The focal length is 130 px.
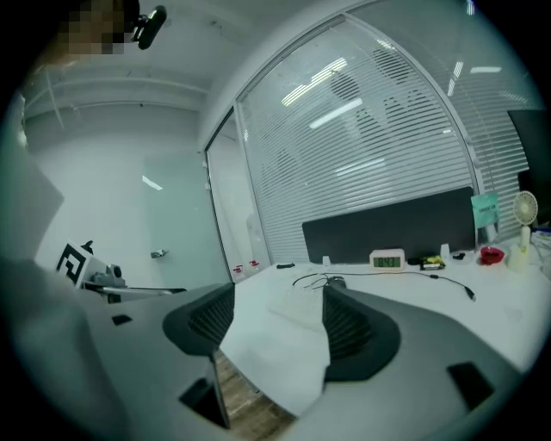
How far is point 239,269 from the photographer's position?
184.0 centimetres

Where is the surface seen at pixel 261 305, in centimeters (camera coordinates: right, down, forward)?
(-5.7, 31.9, 43.8)

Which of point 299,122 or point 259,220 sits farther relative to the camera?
point 259,220

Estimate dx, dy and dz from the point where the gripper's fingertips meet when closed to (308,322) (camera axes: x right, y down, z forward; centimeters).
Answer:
(9.0, 20.9, 17.3)

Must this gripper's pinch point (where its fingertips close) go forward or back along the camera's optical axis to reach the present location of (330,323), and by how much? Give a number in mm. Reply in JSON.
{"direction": "back", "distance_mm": 33}

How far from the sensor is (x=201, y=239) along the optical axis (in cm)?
152.1

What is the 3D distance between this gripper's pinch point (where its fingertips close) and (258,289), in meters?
0.55

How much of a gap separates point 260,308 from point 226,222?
5.819 ft

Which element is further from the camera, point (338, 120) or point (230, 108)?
point (230, 108)

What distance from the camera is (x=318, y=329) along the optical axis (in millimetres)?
252

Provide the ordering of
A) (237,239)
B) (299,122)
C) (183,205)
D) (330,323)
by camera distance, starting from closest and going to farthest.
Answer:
1. (330,323)
2. (299,122)
3. (183,205)
4. (237,239)

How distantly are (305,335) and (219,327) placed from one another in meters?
0.31

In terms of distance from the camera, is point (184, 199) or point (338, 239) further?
point (184, 199)

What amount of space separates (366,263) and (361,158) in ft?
1.59

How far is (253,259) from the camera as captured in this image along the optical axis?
217.2 cm

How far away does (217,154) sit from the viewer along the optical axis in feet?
6.74

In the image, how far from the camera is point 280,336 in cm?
27.3

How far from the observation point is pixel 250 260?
211.1 cm

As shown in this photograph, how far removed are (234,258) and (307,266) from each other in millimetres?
1507

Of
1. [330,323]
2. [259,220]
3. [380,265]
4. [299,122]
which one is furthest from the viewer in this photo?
[259,220]

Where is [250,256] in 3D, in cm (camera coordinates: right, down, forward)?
(-44.6, 60.3, 213.8)

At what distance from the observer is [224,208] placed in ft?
6.62

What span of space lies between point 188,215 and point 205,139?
1.08 m

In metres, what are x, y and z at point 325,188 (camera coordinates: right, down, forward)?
(0.260, -0.171, 0.648)

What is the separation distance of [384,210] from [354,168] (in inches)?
9.52

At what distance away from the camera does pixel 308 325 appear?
0.902 ft

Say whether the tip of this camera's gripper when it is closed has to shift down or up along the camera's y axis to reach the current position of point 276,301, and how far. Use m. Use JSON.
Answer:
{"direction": "down", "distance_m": 0.250}
